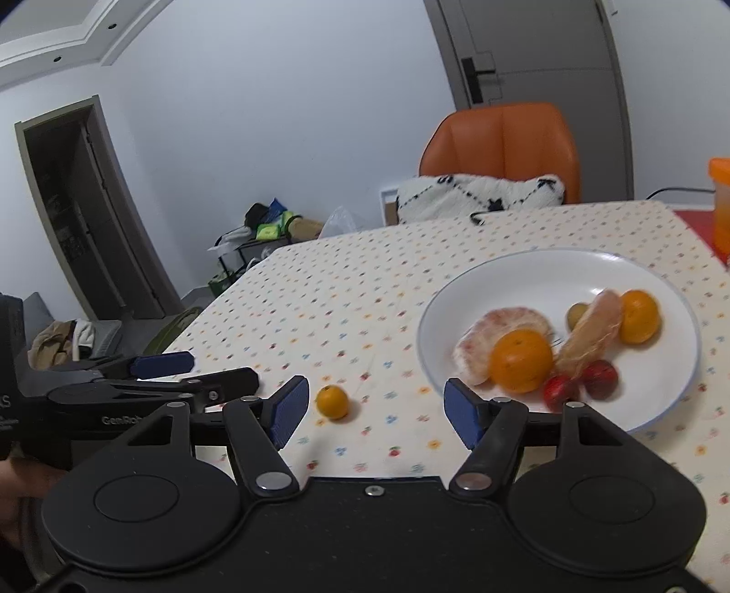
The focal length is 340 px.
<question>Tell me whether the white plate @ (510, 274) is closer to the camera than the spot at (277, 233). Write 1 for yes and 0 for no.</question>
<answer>1</answer>
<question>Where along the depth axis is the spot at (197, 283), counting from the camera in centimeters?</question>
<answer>Approximately 263.2 cm.</answer>
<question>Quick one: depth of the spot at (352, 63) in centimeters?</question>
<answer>Approximately 143.1 cm.</answer>
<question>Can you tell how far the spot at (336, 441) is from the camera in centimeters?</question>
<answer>Approximately 22.4 cm.</answer>
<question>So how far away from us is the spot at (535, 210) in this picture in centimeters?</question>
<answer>Approximately 47.4 cm.</answer>
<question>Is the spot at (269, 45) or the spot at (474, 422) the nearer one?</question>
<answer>The spot at (474, 422).</answer>
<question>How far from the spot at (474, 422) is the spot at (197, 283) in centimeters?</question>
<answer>Approximately 297.8 cm.</answer>
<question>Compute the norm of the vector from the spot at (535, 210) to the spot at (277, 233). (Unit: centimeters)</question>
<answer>Approximately 163.9 cm.</answer>
